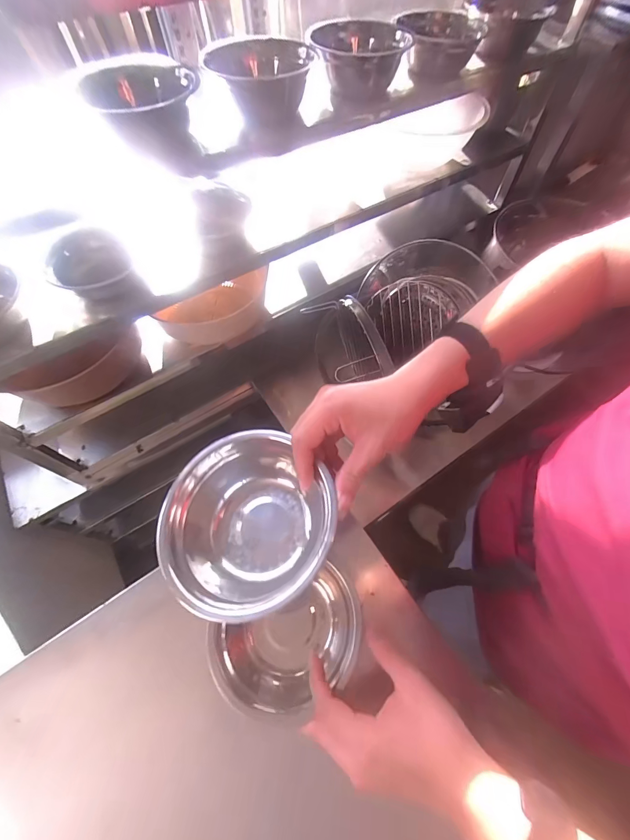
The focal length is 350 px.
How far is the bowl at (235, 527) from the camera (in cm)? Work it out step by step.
Opposite edges: (245, 431), (243, 623)
True span ≈ 17.5 cm
Span in pixels = √((245 − 243)² + (623 − 431)²) = 192 px
Depth = focal length × true span / span in pixels = 350 × 17.5 / 192 = 31.9 cm
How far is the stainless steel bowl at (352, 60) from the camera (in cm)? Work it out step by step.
Opposite edges: (305, 39), (412, 40)
True span ≈ 15.9 cm
Span in pixels = √((412 − 305)² + (40 − 39)²) = 107 px
Depth = focal length × true span / span in pixels = 350 × 15.9 / 107 = 52.0 cm
